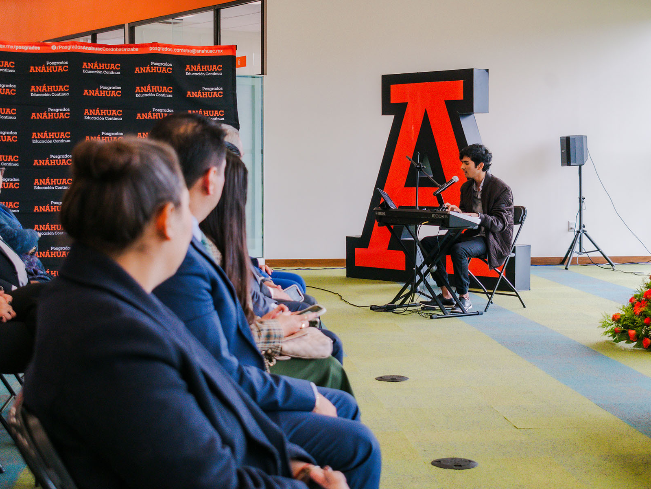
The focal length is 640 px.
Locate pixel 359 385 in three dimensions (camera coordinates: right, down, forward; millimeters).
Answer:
(183, 762, 3468)

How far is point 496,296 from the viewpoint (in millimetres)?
6244

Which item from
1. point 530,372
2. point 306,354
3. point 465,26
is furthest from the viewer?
point 465,26

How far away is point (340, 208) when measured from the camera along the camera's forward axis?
8267 millimetres

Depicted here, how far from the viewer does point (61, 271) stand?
3.17 ft

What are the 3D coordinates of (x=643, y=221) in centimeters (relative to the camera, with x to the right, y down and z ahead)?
(417, -30, 845)

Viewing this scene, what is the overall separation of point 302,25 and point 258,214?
112 inches

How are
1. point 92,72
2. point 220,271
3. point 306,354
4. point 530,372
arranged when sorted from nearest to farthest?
point 220,271 < point 306,354 < point 530,372 < point 92,72

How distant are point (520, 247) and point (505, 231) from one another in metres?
0.88

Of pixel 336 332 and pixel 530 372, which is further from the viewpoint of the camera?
pixel 336 332

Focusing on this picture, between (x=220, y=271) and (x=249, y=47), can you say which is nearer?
(x=220, y=271)

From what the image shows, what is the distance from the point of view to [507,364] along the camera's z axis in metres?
3.87

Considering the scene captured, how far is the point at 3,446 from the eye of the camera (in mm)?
2592

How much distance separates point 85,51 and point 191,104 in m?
1.02

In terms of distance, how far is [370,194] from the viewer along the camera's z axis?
8.23 metres

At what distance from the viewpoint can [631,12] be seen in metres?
8.22

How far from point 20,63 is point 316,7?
12.4 feet

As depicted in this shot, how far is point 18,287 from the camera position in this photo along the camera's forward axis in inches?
109

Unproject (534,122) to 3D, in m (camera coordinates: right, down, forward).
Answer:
(2.67, -1.56, 8.23)

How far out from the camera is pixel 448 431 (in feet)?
9.18

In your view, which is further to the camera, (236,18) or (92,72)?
(236,18)

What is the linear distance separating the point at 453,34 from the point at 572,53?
5.14 feet

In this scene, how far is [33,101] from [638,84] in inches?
283
